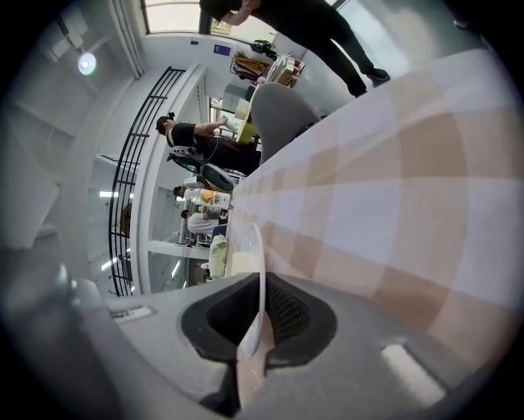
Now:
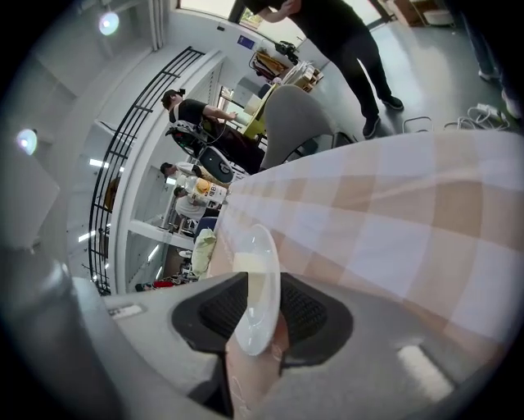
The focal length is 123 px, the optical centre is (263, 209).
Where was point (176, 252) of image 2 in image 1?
[197, 264]
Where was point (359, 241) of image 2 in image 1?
[332, 213]
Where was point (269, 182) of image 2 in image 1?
[260, 179]
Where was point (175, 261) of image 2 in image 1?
[198, 273]
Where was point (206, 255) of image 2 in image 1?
[221, 259]
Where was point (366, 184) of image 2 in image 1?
[331, 156]
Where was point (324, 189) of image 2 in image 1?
[299, 172]
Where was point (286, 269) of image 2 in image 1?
[278, 254]
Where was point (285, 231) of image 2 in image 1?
[275, 220]
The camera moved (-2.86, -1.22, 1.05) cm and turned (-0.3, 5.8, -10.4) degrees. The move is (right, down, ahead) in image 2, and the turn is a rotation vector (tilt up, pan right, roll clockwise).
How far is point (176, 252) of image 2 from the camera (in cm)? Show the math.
Same point in image 1: (197, 264)
Lens distortion: too large to triangulate
Depth by eye: about 347.5 cm
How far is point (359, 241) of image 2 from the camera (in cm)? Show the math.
Same point in image 1: (332, 213)
Lens distortion: too large to triangulate
Depth by eye: about 7.1 cm
